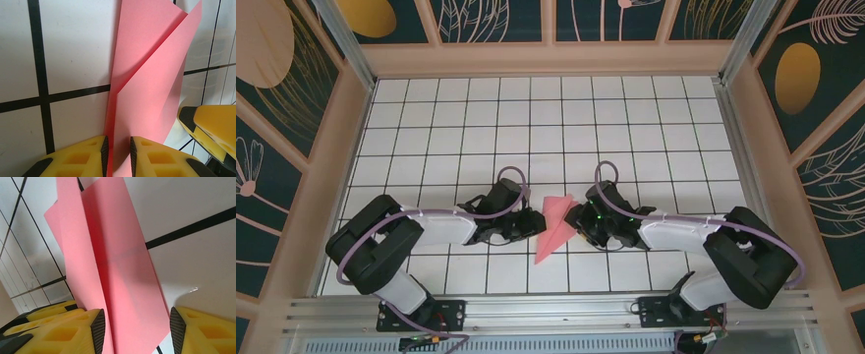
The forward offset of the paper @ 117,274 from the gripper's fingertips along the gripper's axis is 0.03 m.
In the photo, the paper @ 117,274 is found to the left of the gripper.
